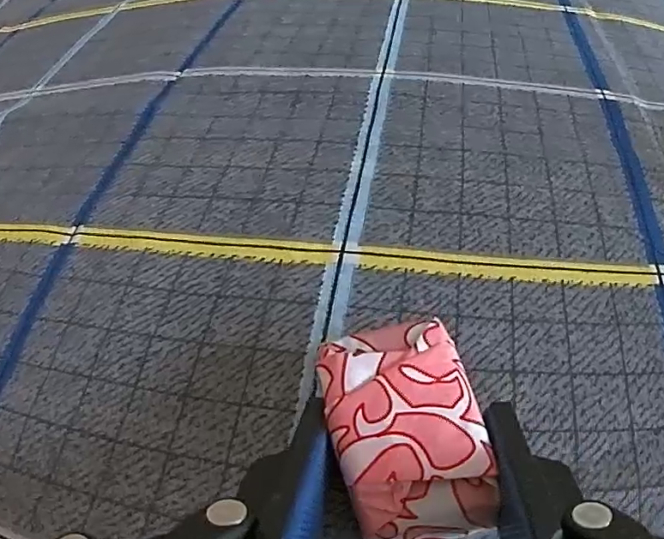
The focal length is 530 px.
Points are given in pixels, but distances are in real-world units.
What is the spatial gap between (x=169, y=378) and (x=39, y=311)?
0.197ft

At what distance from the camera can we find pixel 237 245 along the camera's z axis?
172 millimetres

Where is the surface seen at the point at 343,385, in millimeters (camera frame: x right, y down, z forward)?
(2, 25, 112)

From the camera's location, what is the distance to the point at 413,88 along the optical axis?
22.4 cm

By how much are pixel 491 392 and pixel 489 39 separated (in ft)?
0.66

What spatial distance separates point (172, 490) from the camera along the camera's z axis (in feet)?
0.40

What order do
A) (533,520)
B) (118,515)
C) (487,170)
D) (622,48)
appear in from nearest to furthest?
1. (533,520)
2. (118,515)
3. (487,170)
4. (622,48)

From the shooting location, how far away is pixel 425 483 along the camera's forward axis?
3.70 inches

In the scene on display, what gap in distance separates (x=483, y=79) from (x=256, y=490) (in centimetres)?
20.7

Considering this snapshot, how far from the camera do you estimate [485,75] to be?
0.23 metres

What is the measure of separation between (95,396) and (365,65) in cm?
18.7

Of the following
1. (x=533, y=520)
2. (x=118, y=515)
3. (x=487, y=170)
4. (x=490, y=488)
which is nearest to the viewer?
(x=533, y=520)

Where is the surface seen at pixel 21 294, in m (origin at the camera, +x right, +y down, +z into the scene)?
(-0.114, 0.009, 0.168)

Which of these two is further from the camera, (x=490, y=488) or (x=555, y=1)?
(x=555, y=1)

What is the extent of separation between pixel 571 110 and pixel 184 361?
18.8 cm

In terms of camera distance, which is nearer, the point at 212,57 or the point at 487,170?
the point at 487,170

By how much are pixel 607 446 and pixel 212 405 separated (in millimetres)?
105

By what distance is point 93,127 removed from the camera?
0.23 m

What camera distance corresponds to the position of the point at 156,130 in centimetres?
22.0

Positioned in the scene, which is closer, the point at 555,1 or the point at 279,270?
the point at 279,270

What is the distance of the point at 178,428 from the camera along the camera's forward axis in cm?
13.3

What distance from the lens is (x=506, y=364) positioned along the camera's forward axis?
136 millimetres

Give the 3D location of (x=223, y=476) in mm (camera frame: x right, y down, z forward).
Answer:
(-28, 52, 124)
